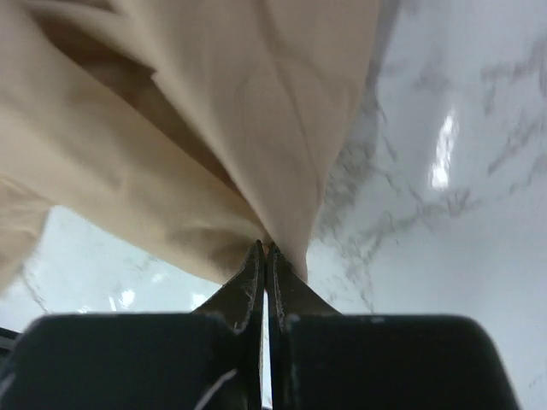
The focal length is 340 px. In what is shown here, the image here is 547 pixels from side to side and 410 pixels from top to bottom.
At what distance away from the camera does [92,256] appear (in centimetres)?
24.9

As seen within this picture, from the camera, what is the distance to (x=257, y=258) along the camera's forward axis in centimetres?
12.4

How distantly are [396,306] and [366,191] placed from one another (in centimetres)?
6.4

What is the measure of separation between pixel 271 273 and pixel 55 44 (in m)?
0.143

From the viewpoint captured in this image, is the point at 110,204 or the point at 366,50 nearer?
the point at 366,50

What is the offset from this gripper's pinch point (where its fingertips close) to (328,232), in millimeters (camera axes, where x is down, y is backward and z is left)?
(-7, -24, -31)

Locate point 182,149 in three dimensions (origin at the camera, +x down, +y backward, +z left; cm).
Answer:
(-2.6, -15.2, 4.1)

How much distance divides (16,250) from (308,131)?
0.882 ft

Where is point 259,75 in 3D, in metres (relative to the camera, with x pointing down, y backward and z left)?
(-0.048, -0.122, 0.005)

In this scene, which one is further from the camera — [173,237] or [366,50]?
[173,237]

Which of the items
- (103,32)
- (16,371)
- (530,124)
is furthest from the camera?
(103,32)

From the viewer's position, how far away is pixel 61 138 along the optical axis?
0.145m

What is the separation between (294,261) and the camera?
131 millimetres

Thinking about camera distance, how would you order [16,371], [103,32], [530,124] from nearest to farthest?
[16,371] → [530,124] → [103,32]

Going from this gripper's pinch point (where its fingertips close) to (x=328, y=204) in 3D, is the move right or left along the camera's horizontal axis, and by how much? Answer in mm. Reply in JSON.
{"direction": "right", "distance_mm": 30}

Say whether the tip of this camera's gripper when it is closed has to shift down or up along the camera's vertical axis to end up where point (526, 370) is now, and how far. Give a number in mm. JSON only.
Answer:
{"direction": "down", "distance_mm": 59}

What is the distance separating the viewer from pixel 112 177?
14.7 centimetres

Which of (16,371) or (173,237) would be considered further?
(173,237)

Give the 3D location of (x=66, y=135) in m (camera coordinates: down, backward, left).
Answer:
(-0.031, -0.145, 0.090)

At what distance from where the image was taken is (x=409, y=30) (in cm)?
13.1

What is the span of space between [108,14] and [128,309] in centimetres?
20.0

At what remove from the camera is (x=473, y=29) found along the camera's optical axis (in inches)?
4.86

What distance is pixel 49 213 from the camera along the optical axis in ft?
0.818

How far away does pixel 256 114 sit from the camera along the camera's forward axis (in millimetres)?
123

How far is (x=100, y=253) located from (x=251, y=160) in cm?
17.7

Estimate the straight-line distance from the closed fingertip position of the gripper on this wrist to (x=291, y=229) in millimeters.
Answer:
24

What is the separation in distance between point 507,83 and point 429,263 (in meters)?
0.083
